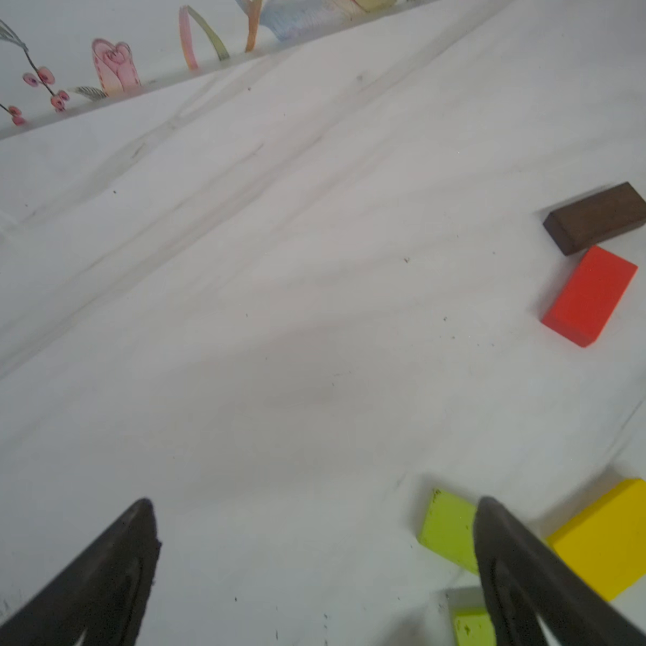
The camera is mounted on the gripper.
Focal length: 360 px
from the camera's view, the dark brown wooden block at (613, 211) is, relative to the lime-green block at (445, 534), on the right.
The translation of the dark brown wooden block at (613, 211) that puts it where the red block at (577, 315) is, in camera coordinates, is 1.6in to the left, 2.7in down and 0.9in back.
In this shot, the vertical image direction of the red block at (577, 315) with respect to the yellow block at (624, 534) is up.
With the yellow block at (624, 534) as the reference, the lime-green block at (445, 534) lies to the left in the picture.
